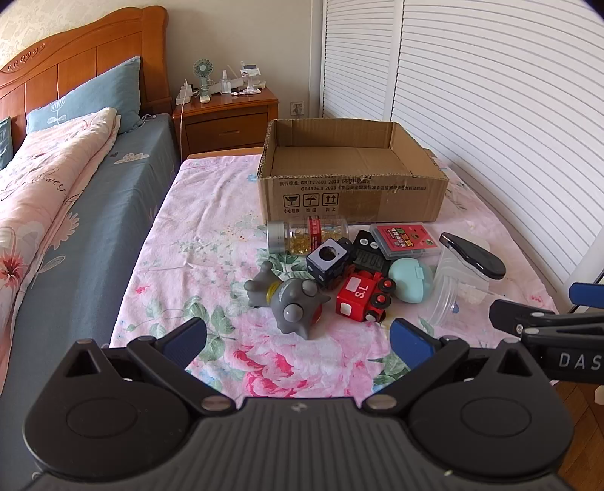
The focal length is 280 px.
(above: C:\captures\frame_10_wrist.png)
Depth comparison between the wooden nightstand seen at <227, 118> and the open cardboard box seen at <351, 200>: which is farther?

the wooden nightstand

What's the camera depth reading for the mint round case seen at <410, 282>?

approximately 0.282m

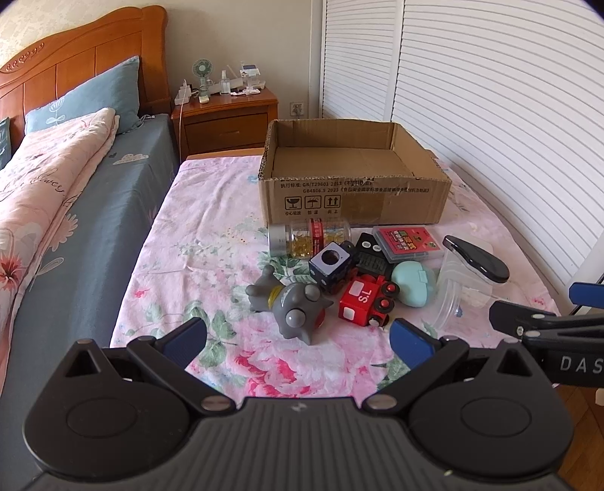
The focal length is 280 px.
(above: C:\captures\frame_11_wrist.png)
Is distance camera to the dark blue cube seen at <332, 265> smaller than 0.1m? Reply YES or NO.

NO

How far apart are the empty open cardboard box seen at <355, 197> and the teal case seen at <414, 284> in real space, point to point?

approximately 0.129m

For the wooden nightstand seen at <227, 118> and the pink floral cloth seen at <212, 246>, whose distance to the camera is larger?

the wooden nightstand

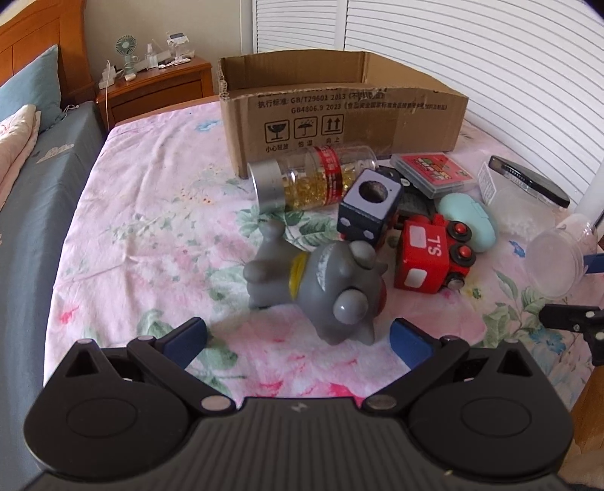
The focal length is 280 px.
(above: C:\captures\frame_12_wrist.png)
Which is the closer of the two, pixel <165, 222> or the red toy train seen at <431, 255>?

the red toy train seen at <431, 255>

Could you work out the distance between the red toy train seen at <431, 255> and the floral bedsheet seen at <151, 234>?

approximately 0.196m

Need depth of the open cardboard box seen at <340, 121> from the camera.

approximately 0.220m

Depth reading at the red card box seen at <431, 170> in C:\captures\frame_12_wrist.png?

approximately 0.226m

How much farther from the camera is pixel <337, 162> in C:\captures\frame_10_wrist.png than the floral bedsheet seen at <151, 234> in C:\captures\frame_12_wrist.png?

0.291m

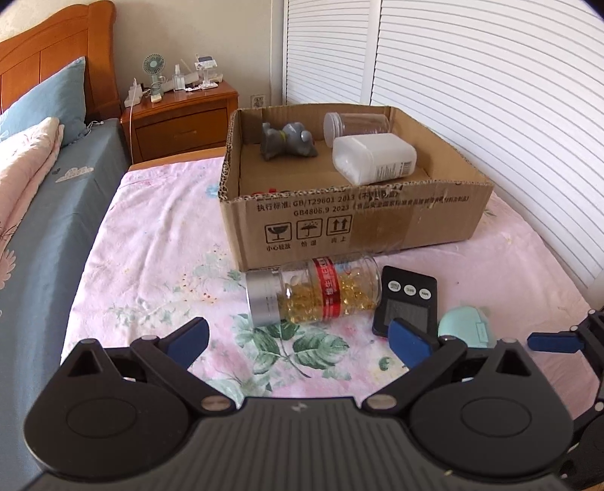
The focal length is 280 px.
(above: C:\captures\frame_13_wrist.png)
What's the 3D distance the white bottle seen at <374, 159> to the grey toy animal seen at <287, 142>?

approximately 0.122m

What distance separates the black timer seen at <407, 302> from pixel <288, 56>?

approximately 1.418m

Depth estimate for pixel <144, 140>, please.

approximately 0.909m

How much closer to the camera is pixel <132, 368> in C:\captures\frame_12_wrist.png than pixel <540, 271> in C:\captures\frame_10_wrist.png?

0.345m

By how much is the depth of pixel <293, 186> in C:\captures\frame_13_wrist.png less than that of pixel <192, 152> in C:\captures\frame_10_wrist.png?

0.870m

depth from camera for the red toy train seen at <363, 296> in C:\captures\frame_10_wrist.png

approximately 0.262m

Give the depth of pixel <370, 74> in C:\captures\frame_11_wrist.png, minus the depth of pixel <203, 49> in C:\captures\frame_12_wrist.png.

-0.193m

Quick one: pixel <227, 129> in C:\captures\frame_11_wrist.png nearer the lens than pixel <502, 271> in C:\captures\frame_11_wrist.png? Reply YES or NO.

NO

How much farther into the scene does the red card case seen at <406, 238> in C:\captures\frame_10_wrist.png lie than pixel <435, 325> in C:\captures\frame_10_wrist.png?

approximately 0.071m

